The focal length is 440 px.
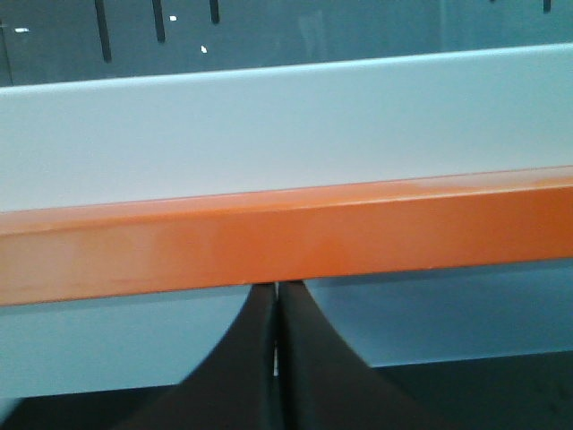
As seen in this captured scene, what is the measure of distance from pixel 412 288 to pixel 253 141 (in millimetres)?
75

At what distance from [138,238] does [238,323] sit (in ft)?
0.107

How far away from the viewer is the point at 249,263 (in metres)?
0.105

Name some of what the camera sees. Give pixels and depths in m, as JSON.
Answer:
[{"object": "orange bar", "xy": [286, 235], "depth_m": 0.104}]

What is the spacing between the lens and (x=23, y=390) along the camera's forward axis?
165 millimetres

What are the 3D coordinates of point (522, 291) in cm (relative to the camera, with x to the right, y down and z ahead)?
(8.6, 3.4, 15.6)

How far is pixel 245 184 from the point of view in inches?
6.12

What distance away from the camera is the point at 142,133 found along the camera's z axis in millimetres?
152

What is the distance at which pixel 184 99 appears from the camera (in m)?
0.143

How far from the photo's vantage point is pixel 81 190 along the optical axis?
16.0cm

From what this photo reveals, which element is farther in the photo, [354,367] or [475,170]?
[475,170]

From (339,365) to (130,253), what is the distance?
5.6 centimetres

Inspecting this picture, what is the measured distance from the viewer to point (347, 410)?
2.42 inches

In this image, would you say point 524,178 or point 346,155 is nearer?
point 524,178

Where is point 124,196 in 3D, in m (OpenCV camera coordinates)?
(-0.054, 0.000, 0.158)

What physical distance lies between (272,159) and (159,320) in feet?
0.221

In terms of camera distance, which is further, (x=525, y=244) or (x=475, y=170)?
(x=475, y=170)

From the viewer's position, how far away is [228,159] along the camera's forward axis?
15.5 centimetres
